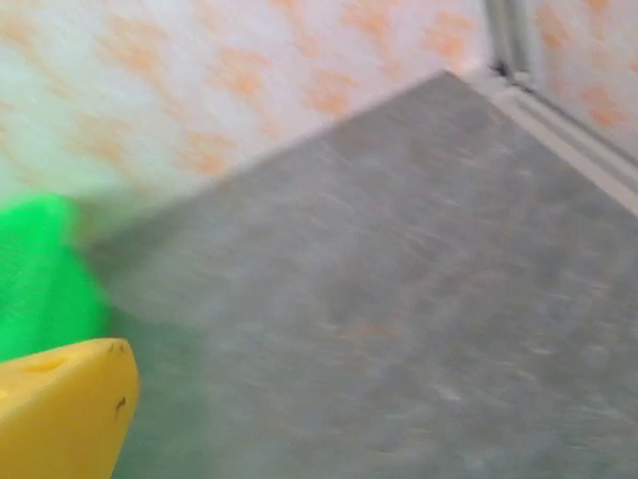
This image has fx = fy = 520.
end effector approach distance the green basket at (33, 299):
181 mm
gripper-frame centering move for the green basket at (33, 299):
Left: 223 mm; down: 138 mm
